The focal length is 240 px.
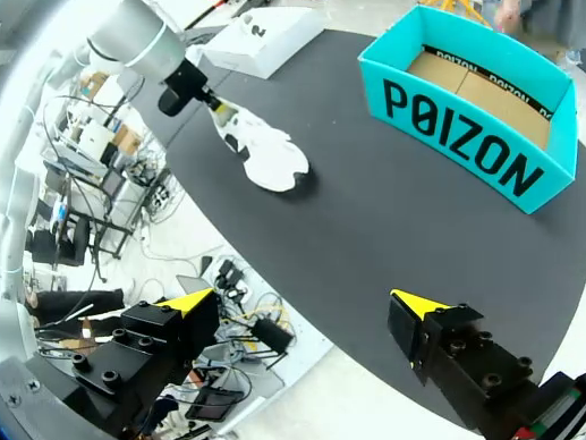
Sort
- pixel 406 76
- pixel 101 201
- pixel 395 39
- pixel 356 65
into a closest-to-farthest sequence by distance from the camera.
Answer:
1. pixel 406 76
2. pixel 395 39
3. pixel 356 65
4. pixel 101 201

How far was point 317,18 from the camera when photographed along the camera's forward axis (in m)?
0.581

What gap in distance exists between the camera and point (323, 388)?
1.001 m

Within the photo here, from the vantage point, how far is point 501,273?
288 mm

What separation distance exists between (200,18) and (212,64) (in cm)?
476.4

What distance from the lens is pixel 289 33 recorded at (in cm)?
56.5

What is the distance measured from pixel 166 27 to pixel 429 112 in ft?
1.517

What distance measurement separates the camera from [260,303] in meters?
1.149

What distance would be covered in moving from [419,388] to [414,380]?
2.2 centimetres

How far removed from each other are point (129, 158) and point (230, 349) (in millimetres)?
2176

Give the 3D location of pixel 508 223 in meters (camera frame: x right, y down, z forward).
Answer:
(0.383, 0.013, 0.300)

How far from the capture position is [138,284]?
1.750 metres

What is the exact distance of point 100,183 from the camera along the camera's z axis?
1633 millimetres

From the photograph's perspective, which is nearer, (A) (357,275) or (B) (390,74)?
(B) (390,74)

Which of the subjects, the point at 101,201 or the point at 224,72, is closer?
the point at 224,72

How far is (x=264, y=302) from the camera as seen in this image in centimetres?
114.2

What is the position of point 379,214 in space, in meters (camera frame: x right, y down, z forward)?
(0.152, -0.008, 0.407)

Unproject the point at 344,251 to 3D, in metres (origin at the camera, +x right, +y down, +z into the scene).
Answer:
(0.090, 0.055, 0.416)

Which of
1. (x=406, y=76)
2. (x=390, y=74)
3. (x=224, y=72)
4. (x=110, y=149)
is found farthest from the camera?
(x=110, y=149)

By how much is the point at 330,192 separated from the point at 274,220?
126mm

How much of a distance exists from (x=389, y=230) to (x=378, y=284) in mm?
94

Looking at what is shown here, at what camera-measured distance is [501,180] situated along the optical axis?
29.3 cm

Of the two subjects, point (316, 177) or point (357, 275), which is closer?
point (357, 275)
